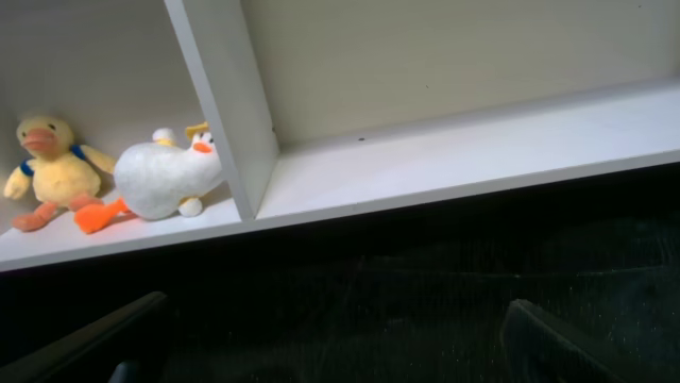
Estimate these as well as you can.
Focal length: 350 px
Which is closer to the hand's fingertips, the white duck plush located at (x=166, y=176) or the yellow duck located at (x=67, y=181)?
the white duck plush
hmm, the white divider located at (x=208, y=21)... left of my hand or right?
left
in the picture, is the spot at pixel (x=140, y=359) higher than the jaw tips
no
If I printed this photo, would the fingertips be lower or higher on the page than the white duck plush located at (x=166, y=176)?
lower
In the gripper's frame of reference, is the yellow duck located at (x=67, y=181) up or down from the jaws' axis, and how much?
3.9 inches down
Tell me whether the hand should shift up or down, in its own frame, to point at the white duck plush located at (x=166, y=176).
down
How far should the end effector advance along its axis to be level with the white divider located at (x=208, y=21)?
approximately 9.5 inches
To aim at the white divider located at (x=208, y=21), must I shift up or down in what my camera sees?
up
